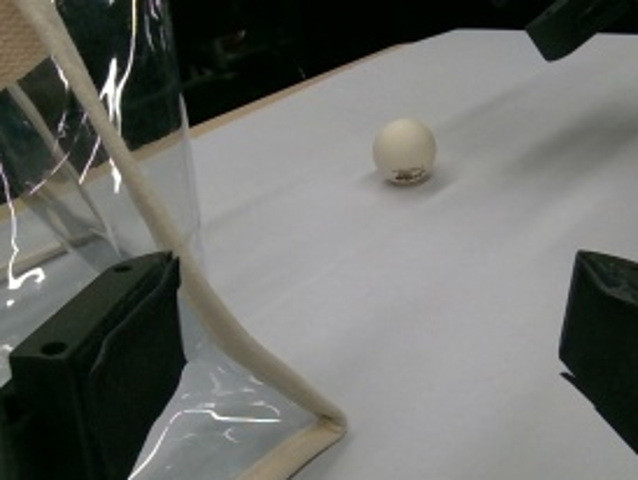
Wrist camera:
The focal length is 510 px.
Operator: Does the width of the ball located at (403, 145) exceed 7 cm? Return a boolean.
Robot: false
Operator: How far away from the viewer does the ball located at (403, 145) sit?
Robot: 30.9 cm
